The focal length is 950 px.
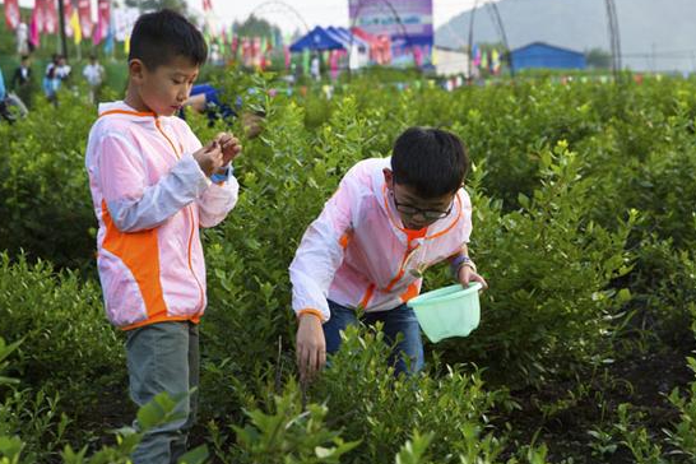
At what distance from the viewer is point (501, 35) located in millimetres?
16920

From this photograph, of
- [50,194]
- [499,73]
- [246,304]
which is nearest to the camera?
[246,304]

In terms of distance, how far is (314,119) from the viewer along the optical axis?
854 cm

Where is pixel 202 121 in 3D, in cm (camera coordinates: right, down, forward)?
(-77, -58, 501)

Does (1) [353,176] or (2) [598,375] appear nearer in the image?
(1) [353,176]

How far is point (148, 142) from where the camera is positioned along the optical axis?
8.26 feet

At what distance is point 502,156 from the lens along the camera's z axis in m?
5.79

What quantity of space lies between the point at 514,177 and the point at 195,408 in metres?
3.33

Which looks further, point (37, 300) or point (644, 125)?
point (644, 125)

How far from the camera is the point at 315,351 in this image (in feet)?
7.66

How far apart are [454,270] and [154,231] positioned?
0.97 meters

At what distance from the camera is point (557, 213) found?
3.49 metres

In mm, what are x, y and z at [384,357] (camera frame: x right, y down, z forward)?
(90, 312, 2365)

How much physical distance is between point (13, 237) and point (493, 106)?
12.0ft

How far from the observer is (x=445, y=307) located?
7.90 feet

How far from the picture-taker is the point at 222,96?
476cm

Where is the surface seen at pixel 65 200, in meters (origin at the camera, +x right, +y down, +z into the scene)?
(-1.56, -0.17, 5.28)

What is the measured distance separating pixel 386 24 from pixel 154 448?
7276cm

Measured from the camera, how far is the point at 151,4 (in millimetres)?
25009

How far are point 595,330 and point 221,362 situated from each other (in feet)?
4.55

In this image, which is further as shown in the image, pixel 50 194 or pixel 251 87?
pixel 50 194

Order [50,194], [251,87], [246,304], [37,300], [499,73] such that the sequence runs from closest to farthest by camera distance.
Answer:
[246,304] < [37,300] < [251,87] < [50,194] < [499,73]

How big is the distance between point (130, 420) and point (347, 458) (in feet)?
5.19
